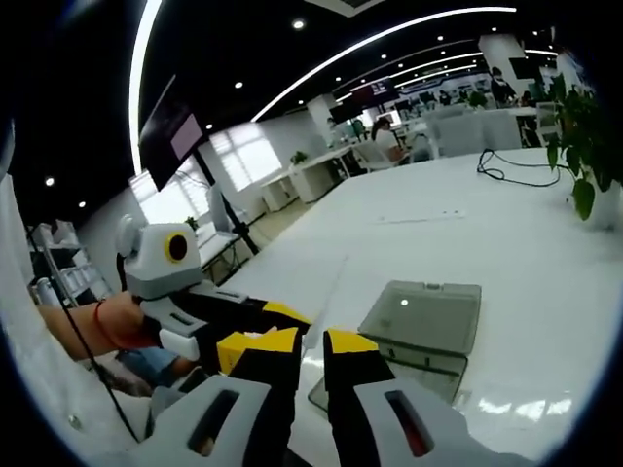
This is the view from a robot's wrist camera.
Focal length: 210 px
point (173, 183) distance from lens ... 153 inches
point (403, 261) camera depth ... 16 inches
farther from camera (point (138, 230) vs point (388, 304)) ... Point (388, 304)
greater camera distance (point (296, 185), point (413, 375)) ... Point (296, 185)
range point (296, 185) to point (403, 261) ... 159 inches
